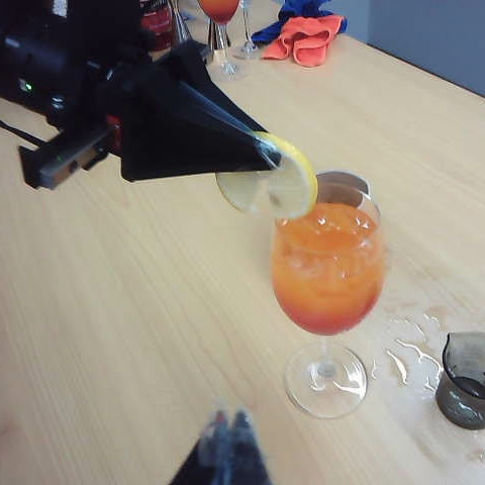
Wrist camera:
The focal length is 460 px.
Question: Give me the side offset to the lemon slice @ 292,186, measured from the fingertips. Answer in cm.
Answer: right 1.5 centimetres

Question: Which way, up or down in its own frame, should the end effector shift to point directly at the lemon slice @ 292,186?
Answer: down

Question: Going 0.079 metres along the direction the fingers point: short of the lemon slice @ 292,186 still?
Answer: yep

